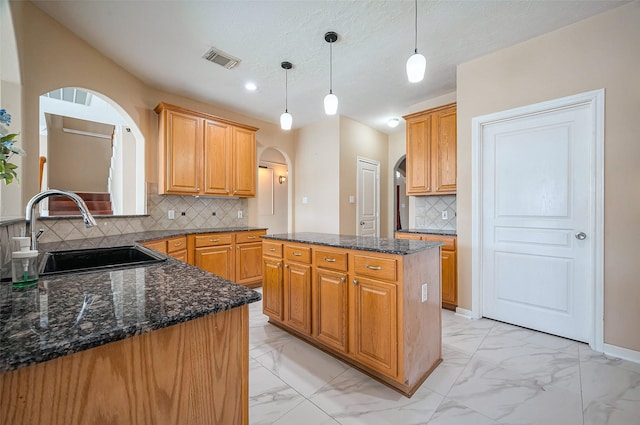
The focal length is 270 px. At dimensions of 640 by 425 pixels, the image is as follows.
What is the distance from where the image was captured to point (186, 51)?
2756mm

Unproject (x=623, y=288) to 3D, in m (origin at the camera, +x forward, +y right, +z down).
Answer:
(2.11, 2.37, 0.59)

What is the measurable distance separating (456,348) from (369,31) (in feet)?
9.38

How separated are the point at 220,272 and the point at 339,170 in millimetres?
2406

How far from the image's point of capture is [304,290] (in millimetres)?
2330

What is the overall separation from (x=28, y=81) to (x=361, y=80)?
122 inches

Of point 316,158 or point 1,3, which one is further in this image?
point 316,158

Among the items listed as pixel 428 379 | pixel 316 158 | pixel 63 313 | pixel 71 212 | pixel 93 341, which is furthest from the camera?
pixel 316 158

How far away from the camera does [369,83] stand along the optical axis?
343 centimetres

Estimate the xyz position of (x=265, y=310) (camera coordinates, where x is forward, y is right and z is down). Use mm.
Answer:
(2750, -553, 994)

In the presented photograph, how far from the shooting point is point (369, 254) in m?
1.88

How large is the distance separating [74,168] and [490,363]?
498cm

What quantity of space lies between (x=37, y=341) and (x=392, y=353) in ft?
5.58

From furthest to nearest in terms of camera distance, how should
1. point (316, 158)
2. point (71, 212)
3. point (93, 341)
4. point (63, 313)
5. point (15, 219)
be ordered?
point (316, 158) > point (71, 212) > point (15, 219) > point (63, 313) > point (93, 341)

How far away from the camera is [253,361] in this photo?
2125mm

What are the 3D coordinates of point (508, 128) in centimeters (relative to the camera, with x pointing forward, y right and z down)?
(271, 188, -84)

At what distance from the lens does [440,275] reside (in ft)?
6.91

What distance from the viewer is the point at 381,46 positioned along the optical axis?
8.70 ft

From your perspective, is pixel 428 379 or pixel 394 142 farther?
pixel 394 142

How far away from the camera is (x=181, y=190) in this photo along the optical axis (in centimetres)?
351

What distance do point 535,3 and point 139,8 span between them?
3.13 metres

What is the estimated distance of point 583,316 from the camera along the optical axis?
2.33 metres

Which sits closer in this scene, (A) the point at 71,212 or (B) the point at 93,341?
(B) the point at 93,341
